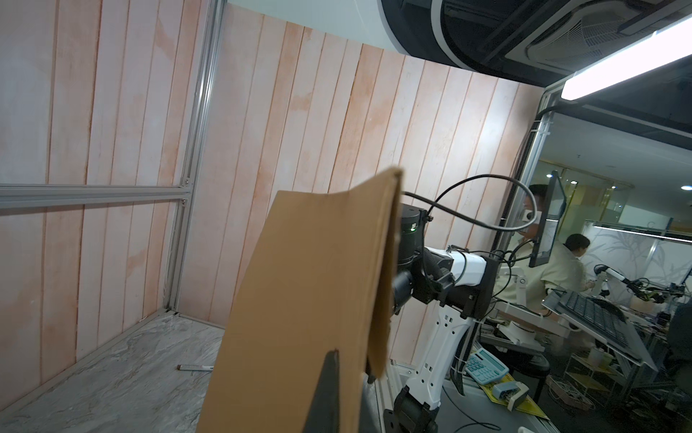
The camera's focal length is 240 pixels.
**Which is closer: the spot at pixel (513, 333), the spot at pixel (373, 409)? Reply in plain English.**
That's the spot at pixel (373, 409).

**What's the z-distance of the spot at pixel (460, 326) from the camera, in cm? Reply in plain English.**
I'd say 50.7cm.

**Tell me if the spot at pixel (446, 186) is nearer to the camera than 140cm. Reply YES or NO.**
YES

**Work out how far the spot at pixel (381, 81) is from the camera's viewpoint. Report lengths in cm. Reply in plain English.**
It's roughly 76.2cm from the lens.

**How distant is the spot at pixel (513, 333) from the spot at pixel (381, 81), in cm? Reply in plain English.**
approx 121.2cm

